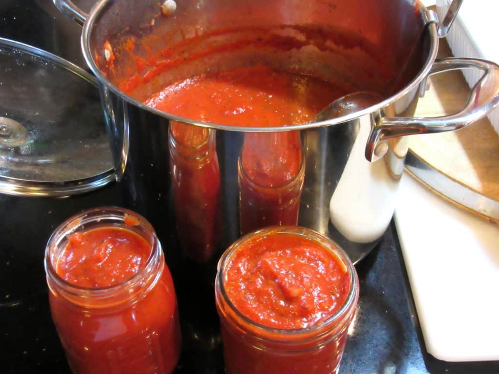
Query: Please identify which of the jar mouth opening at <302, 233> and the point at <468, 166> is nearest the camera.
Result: The nearer one is the jar mouth opening at <302, 233>.
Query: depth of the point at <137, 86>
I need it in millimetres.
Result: Its depth is about 681 millimetres.
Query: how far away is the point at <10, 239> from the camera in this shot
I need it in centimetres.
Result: 61.1 centimetres from the camera.
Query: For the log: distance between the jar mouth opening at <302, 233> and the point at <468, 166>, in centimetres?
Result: roughly 21.4 centimetres
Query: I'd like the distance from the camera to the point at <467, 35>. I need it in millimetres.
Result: Approximately 722 millimetres.
